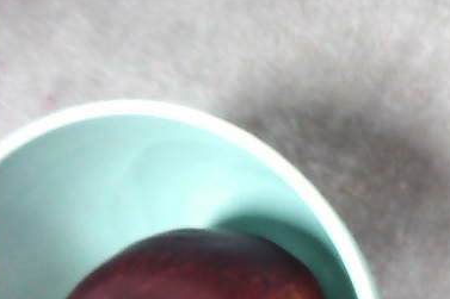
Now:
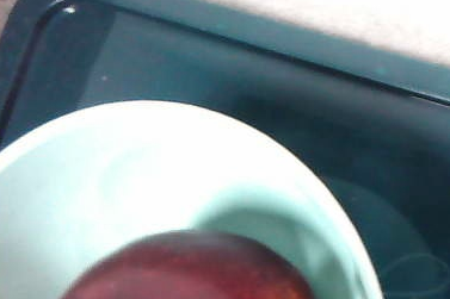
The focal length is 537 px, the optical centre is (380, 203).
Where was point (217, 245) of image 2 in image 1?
moved
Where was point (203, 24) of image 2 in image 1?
out of view
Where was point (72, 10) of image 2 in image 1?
out of view
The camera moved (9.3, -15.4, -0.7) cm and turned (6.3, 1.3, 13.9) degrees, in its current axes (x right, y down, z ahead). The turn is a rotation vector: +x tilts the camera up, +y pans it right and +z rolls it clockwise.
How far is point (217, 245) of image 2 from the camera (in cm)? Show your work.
In image 1: it moved, so can't triangulate
Depth by eye ≈ 12.7 cm
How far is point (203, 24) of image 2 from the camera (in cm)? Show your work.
In image 1: out of view, so can't triangulate
Depth by eye ≈ 18.3 cm
